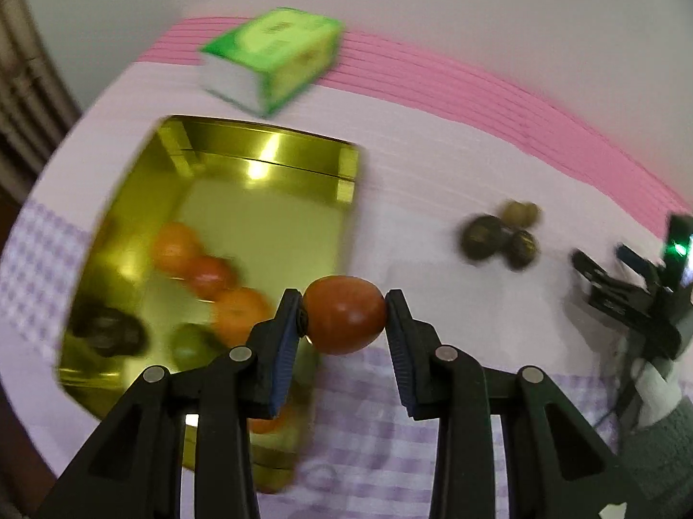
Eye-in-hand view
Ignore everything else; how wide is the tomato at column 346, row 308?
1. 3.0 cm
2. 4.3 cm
1
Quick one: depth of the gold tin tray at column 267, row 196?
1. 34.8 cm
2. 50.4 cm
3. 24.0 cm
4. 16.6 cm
3
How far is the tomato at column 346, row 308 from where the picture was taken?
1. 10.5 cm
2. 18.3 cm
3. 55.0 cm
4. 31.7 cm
1
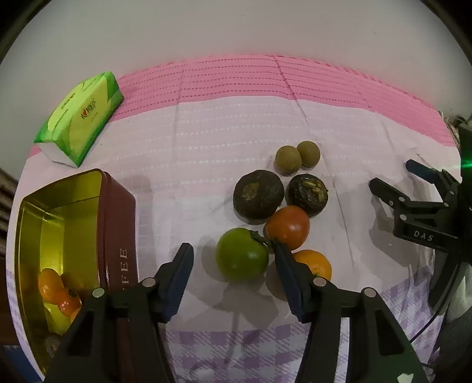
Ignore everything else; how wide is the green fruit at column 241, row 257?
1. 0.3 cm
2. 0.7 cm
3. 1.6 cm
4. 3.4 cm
4
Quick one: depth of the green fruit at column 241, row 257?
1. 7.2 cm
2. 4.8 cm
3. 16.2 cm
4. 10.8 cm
4
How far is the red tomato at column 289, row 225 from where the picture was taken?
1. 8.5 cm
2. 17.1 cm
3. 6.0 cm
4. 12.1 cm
4
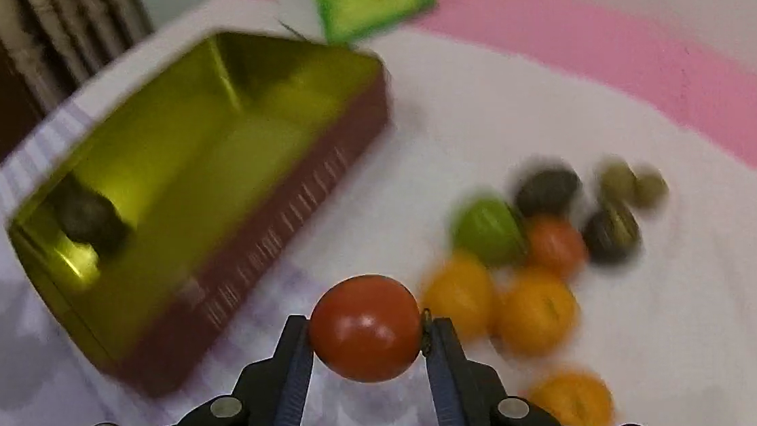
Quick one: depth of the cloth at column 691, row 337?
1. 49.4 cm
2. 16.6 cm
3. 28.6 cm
2
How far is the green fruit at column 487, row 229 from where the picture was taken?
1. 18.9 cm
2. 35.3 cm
1
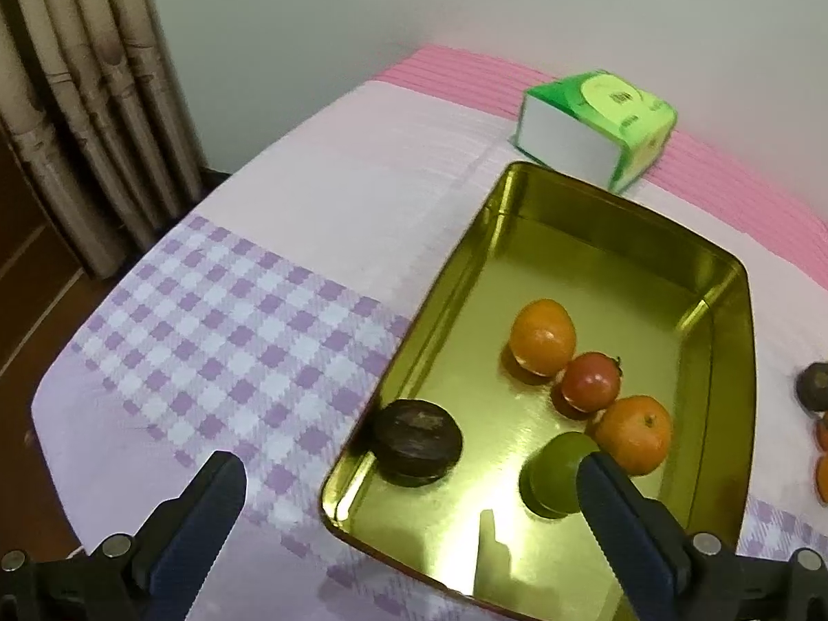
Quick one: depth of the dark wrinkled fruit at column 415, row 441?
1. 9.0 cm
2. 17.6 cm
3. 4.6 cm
2
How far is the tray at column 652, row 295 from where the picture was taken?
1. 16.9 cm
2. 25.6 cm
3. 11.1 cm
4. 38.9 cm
2
